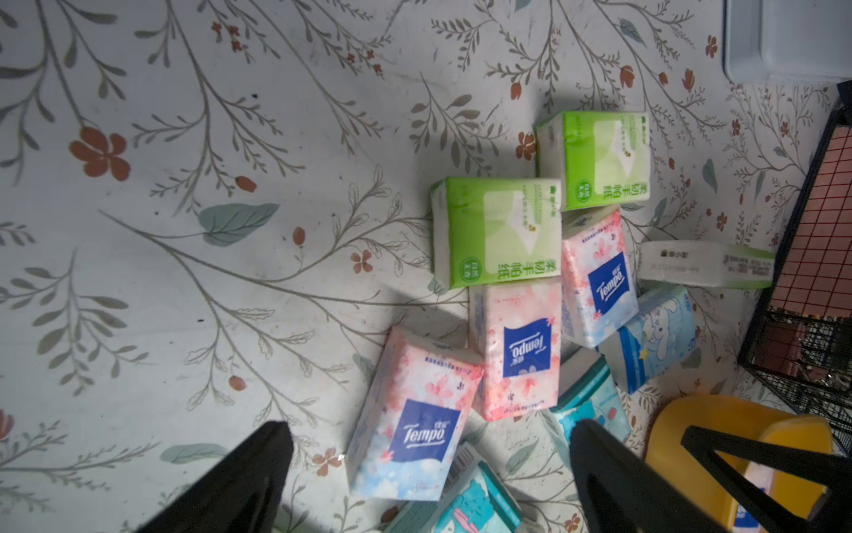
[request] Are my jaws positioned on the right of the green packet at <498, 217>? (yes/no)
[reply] No.
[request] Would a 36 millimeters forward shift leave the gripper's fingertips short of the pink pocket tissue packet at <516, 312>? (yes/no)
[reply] Yes.
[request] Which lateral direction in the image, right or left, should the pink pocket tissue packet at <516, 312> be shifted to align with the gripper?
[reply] Left.
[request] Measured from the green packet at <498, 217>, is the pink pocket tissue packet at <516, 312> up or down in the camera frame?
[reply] Down.
